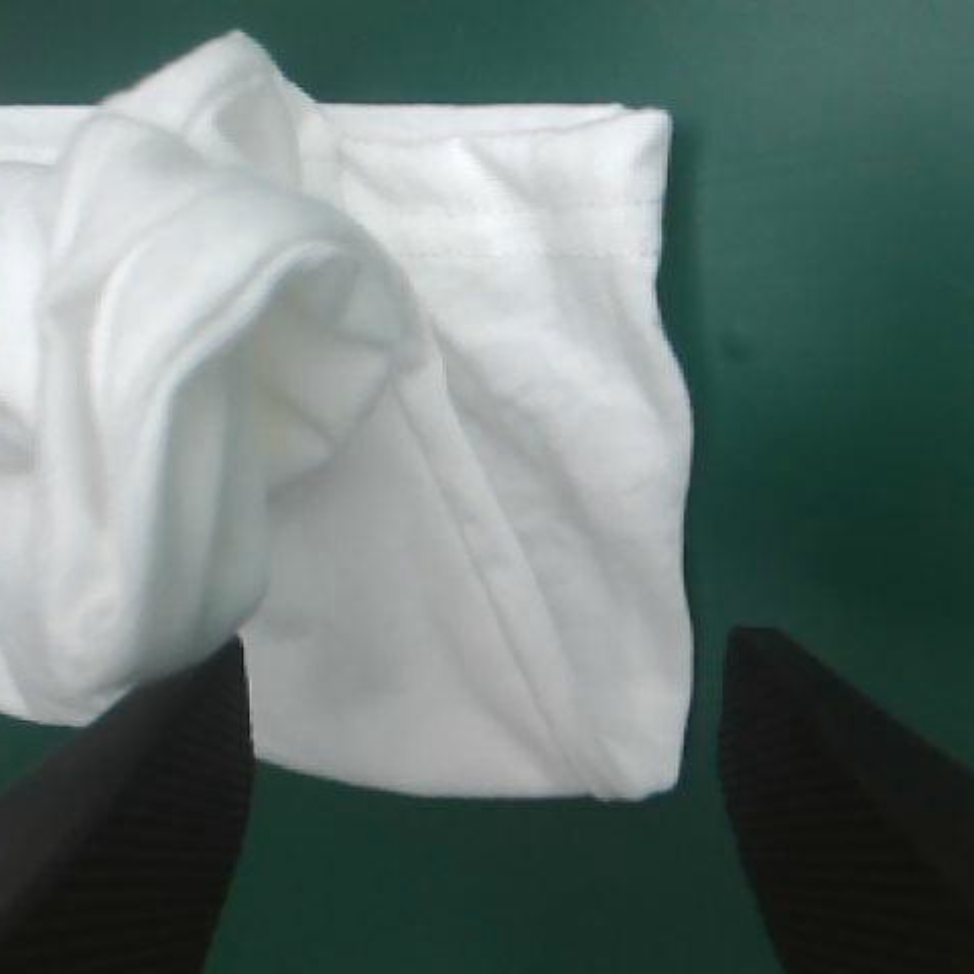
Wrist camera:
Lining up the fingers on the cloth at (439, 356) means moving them 0 inches left and 1 inch up.
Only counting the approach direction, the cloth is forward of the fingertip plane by 2 inches.
